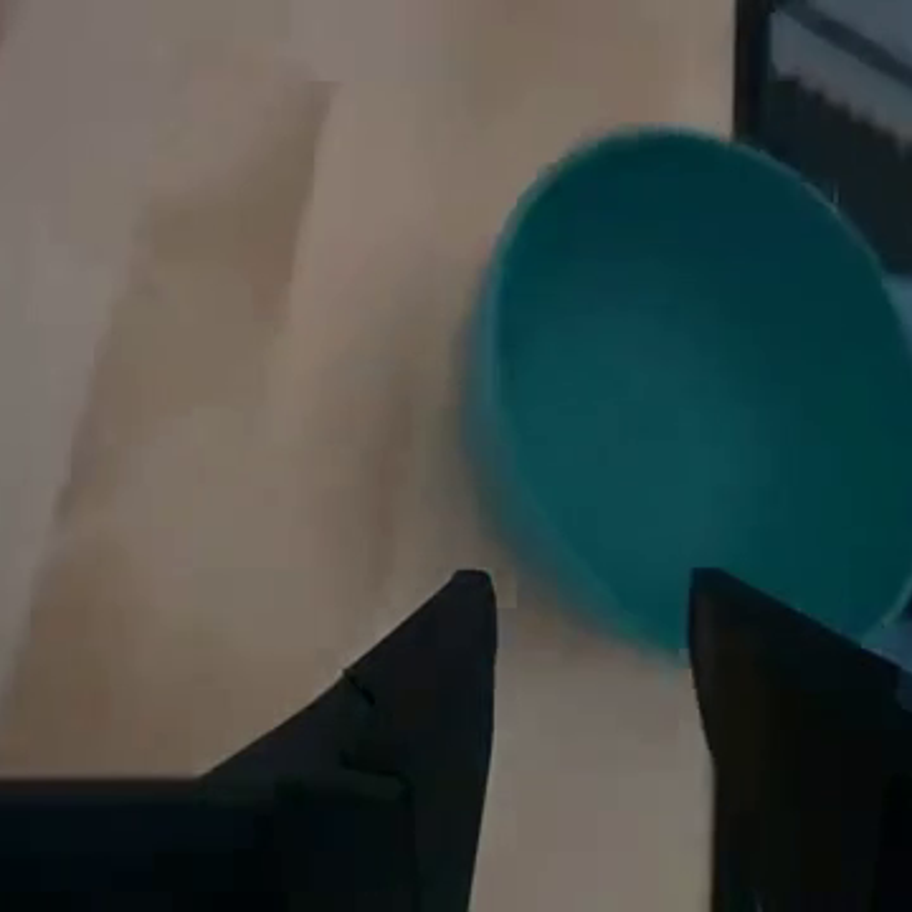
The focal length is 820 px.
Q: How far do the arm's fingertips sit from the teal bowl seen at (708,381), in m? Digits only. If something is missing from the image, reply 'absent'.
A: 0.197
